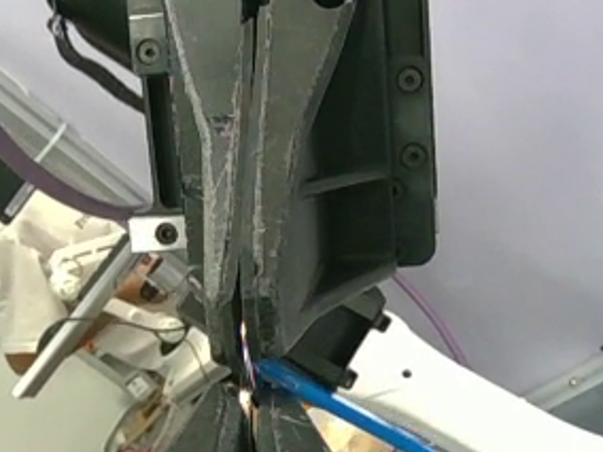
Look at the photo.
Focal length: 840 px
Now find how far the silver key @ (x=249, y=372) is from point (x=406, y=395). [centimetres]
43 cm
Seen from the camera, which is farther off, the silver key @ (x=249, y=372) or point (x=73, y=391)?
point (x=73, y=391)
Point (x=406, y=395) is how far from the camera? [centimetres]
55 cm
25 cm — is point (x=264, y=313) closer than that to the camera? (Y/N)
Y
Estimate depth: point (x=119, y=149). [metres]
0.76 m
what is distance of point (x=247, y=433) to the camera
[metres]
0.13 m
